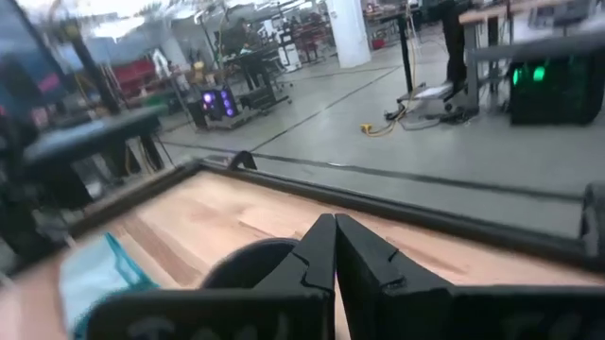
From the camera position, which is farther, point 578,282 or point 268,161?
point 268,161

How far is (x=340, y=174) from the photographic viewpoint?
8.353 feet

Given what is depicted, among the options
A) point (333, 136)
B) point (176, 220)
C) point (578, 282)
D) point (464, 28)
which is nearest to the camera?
point (578, 282)

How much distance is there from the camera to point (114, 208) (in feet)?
2.234

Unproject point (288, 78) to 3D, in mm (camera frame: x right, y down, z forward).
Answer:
(-273, -1720, 5675)

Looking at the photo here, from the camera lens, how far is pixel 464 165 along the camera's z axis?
210.4 centimetres

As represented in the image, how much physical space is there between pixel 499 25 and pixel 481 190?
1.633m

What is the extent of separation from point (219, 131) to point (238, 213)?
4.588m

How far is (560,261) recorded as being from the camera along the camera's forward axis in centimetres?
27.6

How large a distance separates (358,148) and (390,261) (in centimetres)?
286.8

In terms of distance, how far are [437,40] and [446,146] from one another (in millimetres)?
2895

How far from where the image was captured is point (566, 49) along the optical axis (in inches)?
79.76

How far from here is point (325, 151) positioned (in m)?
3.056

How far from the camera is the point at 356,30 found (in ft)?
17.244

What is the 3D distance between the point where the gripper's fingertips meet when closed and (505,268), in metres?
0.263

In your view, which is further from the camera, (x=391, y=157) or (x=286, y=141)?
(x=286, y=141)

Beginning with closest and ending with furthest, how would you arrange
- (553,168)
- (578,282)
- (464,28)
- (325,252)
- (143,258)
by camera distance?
(325,252) → (578,282) → (143,258) → (553,168) → (464,28)

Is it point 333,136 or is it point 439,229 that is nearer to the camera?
point 439,229

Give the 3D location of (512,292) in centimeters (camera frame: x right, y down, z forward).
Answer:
(2.4, 1.4, 3.5)

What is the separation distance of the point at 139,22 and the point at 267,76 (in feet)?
6.831

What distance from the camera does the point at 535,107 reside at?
2.263 meters

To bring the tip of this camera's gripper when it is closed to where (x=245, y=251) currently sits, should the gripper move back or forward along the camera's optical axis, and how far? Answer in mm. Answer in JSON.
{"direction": "forward", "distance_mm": 168}

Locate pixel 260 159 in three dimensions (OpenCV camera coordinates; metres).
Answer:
(-0.477, -0.136, 3.397)

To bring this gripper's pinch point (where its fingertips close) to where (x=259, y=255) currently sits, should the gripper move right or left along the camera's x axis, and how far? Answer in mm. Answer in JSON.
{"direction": "left", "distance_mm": 51}

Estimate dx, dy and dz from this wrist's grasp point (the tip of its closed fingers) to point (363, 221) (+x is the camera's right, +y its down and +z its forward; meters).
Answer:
(0.070, 0.049, 0.302)

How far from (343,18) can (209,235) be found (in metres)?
5.515

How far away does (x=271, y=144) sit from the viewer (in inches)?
147.20
